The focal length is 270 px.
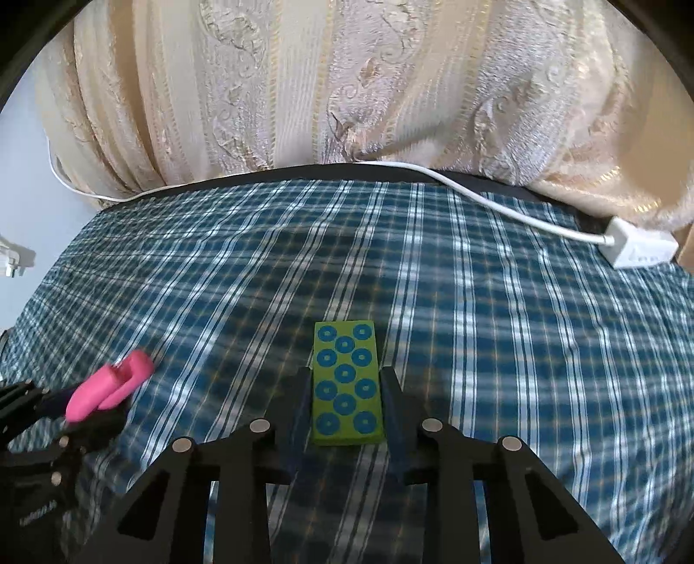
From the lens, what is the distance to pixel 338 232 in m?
0.21

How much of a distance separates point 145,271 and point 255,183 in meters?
0.17

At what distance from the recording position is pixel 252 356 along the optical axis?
0.471 feet

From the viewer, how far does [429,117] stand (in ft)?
0.68

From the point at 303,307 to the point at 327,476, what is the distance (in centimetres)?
9.9

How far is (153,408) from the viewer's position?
12.2 centimetres

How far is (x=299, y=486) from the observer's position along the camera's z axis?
3.85 inches

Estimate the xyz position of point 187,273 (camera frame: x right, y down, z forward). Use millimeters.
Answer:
(-139, -27, 199)

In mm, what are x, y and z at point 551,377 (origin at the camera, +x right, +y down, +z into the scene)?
(115, 41, 116)

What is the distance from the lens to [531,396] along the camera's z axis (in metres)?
0.11

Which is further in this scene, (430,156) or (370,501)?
(430,156)

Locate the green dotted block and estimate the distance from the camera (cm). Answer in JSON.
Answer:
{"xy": [347, 384], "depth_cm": 10.8}

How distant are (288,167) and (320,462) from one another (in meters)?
0.34

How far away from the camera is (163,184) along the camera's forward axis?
14.54 inches

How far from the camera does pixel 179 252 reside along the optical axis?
222mm

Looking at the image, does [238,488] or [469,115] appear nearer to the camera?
[238,488]

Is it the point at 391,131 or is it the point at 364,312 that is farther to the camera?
the point at 391,131

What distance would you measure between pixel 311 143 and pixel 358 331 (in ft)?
0.86
